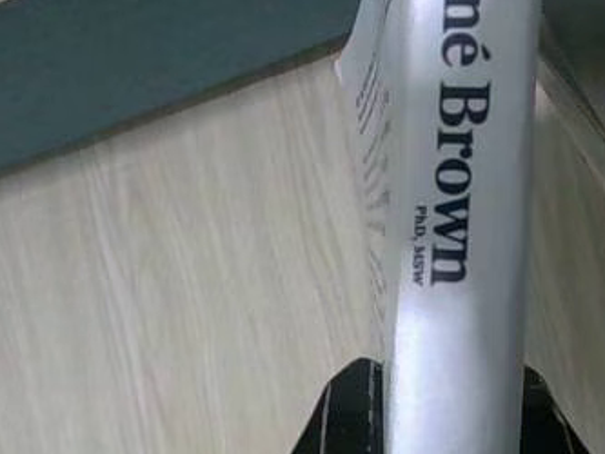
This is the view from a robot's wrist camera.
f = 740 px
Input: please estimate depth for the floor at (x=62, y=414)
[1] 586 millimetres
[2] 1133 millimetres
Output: 1
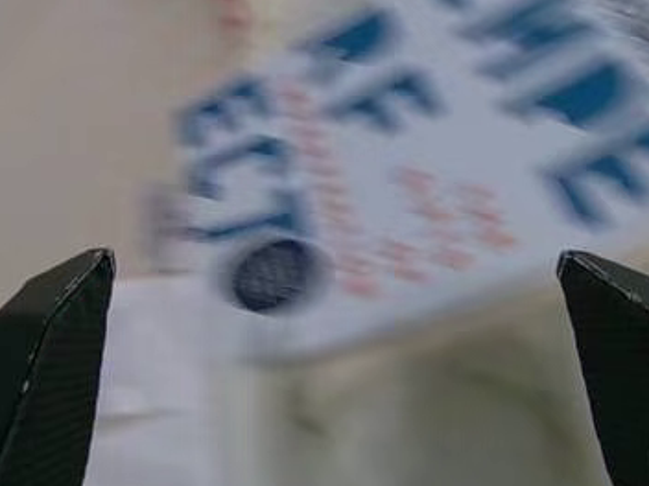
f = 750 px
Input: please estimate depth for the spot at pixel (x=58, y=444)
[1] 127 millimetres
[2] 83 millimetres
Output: 2
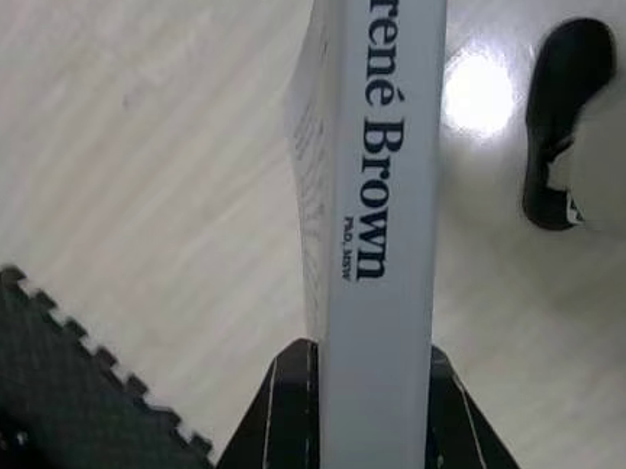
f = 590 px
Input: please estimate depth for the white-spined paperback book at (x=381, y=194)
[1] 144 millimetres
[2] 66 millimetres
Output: 2
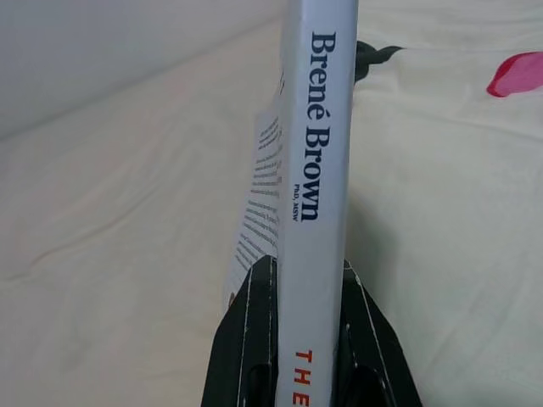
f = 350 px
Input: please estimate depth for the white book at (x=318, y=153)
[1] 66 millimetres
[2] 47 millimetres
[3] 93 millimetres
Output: 1
